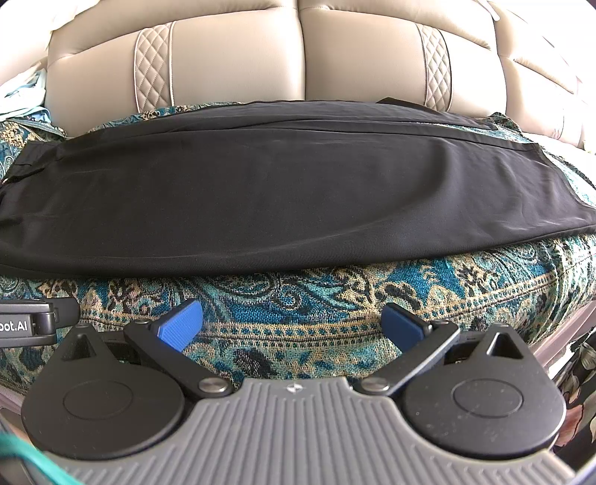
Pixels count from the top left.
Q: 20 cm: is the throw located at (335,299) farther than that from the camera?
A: no
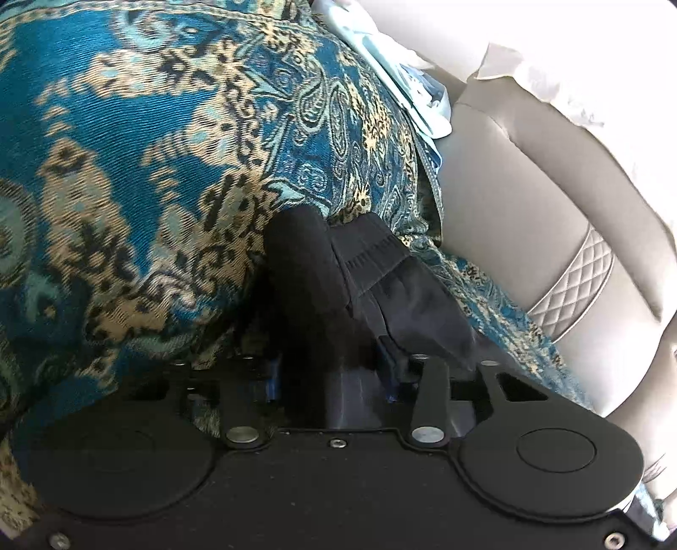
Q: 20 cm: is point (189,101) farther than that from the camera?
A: no
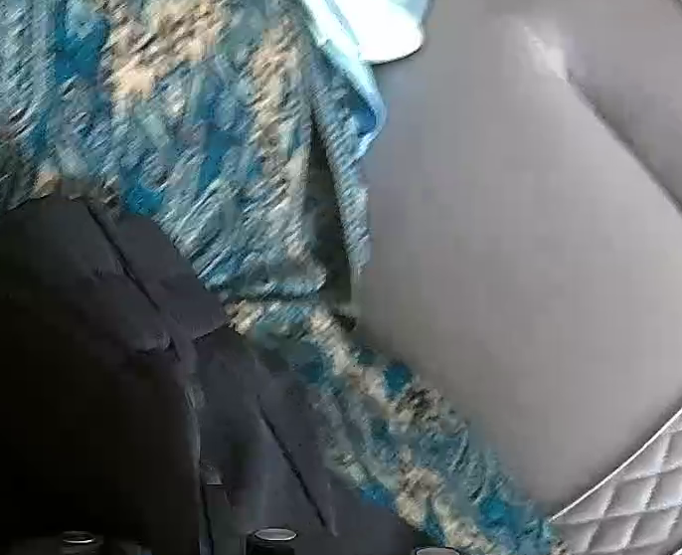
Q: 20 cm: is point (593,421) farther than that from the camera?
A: yes
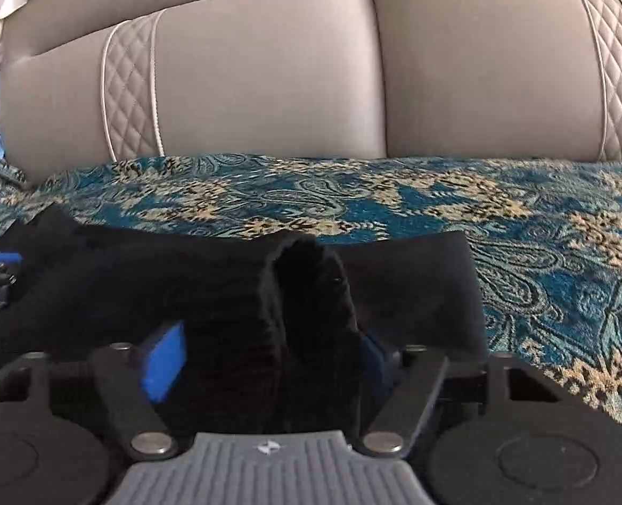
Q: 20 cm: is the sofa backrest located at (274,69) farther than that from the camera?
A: yes
